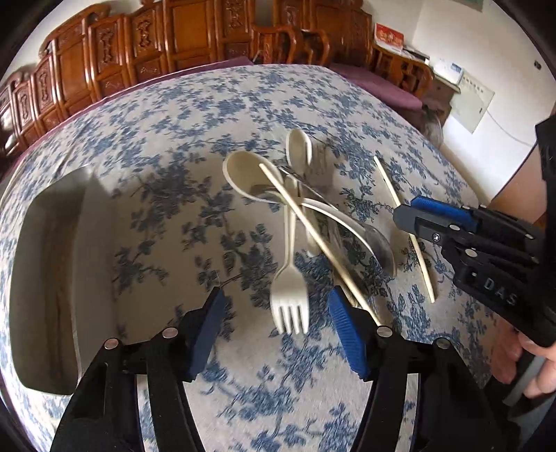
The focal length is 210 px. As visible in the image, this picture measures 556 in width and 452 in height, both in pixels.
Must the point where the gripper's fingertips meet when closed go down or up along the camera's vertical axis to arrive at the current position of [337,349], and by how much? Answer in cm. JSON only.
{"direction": "down", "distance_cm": 4.8}

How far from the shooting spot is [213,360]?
0.126 m

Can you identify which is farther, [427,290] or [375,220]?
[375,220]

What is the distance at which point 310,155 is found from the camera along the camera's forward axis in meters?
0.225

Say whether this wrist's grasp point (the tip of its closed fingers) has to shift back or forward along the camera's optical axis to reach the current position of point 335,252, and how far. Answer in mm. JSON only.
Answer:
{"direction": "forward", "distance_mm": 46}

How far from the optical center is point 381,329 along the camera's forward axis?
0.258 feet

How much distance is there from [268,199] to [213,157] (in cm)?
9.6

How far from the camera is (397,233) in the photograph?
0.194 meters

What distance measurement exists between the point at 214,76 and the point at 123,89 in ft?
2.580

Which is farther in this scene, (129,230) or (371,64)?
(371,64)

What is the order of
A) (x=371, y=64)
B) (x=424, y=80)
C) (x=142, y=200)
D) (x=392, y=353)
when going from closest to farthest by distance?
(x=392, y=353), (x=142, y=200), (x=424, y=80), (x=371, y=64)

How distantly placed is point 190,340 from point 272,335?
7.8cm

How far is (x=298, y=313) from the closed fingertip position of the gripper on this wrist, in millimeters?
23

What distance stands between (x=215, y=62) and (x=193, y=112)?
90.2cm

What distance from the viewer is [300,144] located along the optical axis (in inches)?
8.95

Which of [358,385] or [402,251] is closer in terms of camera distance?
[358,385]

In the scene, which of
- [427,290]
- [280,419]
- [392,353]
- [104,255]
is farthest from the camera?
[427,290]

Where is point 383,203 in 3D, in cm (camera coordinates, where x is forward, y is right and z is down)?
(21.3, 11.6, -3.6)

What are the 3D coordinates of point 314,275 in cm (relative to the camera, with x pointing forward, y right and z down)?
(16.6, 2.9, 3.0)

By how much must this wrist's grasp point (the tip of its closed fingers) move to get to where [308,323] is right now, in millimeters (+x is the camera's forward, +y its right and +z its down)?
(15, 23, 28)

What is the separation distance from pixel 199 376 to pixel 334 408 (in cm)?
9.8

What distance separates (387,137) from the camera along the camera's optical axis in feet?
0.968

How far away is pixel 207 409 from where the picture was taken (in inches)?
4.17

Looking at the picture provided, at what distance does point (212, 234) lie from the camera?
0.582 ft

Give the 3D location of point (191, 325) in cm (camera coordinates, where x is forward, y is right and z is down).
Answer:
(8.1, -3.7, 3.9)

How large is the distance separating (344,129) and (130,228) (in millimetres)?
314

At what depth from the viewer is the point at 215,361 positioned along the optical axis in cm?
12.6
